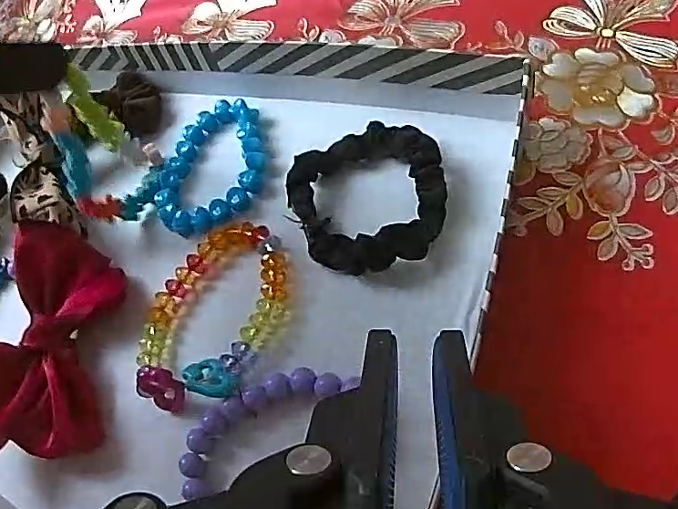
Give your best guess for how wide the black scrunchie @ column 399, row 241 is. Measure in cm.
5.7 cm
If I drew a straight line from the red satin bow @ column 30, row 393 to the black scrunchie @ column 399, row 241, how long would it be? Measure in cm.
Approximately 16.2 cm.
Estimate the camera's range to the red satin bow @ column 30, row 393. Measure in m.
0.181 m or so.
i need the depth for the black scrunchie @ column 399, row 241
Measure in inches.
Close to 7.7 in.
